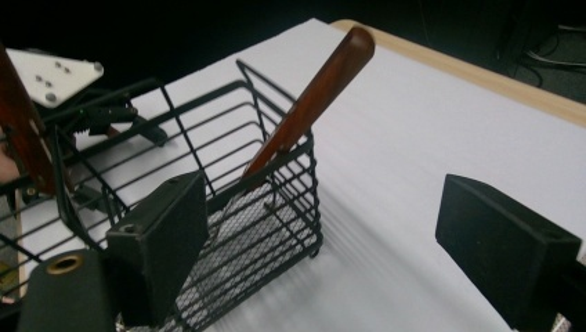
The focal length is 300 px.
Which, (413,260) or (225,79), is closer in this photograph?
(413,260)

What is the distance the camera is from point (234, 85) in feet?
0.639

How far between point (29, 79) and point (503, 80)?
52.7 cm

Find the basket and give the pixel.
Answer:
[228, 201]

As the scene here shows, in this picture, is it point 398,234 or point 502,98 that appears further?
point 502,98

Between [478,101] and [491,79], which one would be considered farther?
[491,79]

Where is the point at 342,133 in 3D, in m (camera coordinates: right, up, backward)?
(0.056, 0.036, -0.338)

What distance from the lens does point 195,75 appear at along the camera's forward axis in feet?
1.525

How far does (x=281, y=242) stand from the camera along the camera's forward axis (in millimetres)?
236

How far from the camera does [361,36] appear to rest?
0.103m

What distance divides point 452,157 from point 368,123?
95 millimetres

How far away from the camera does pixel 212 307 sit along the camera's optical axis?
0.222 metres

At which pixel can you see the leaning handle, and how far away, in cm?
(318, 97), 11.7 cm

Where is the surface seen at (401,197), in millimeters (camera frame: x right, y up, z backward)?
(99, -29, -273)

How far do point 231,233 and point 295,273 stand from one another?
6.7 cm

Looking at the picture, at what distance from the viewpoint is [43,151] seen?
5.22 inches

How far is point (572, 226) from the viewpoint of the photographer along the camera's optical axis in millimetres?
236

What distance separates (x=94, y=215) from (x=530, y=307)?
13.52 inches

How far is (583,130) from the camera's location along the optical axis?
303 mm
